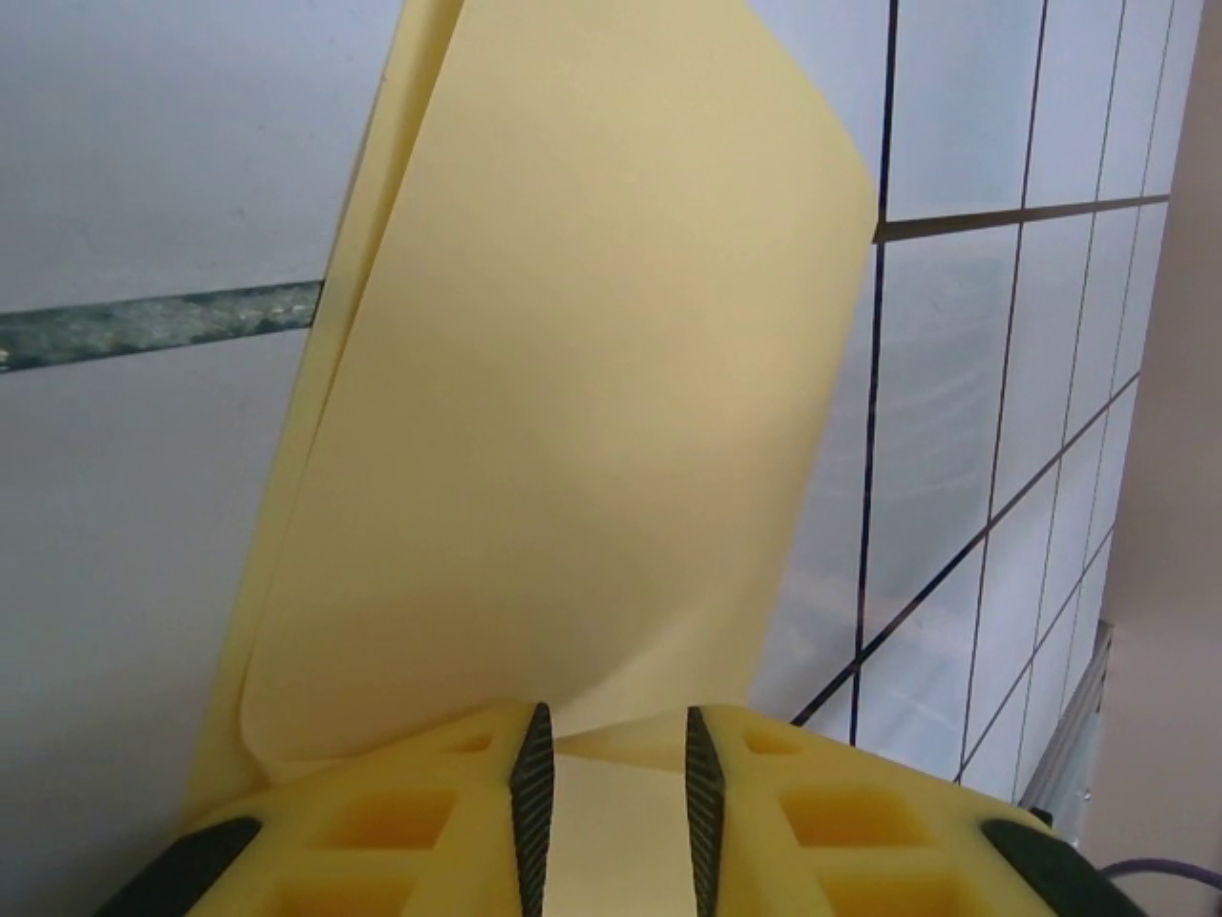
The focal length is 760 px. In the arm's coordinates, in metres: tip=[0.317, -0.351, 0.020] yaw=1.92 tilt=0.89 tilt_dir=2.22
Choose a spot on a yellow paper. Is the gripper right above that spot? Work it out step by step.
Yellow paper: at (579, 400)
Where the gripper would land: (553, 705)
Gap right in the image ≈ 0.005 m
Gap up in the image ≈ 0.041 m
Image right, in the arm's axes = (cos(yaw), sin(yaw)) = (cos(1.92), sin(1.92)) = (-0.342, 0.940)
Image up, in the arm's axes = (-sin(yaw), cos(yaw)) = (-0.940, -0.342)
Move = gap right * image right + gap up * image up = 0.005 * (-0.342, 0.940) + 0.041 * (-0.940, -0.342) = (-0.040, -0.009) m
Goal = tip + move = (0.317, -0.351) + (-0.040, -0.009) = (0.277, -0.360) m
Length of the move = sqrt((-0.040)^2 + (-0.009)^2) = 0.041 m
Lined up (within 0.02 m)? 0.041 >= 0.02, so no
